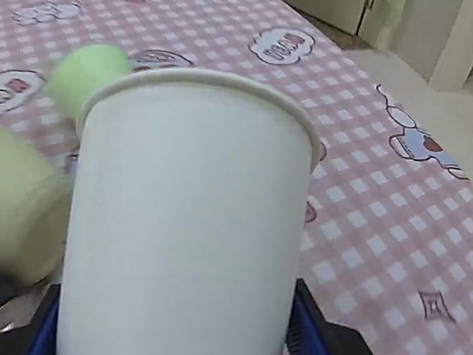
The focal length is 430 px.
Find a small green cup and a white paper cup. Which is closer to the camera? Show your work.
Small green cup: pixel (94, 67), depth: about 27.8 cm
White paper cup: pixel (187, 217), depth: about 8.7 cm
Compare the depths: 8.7 < 27.8
Closer: white paper cup
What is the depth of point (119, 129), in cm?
9.7
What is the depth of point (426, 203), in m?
0.291
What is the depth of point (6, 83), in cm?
35.3
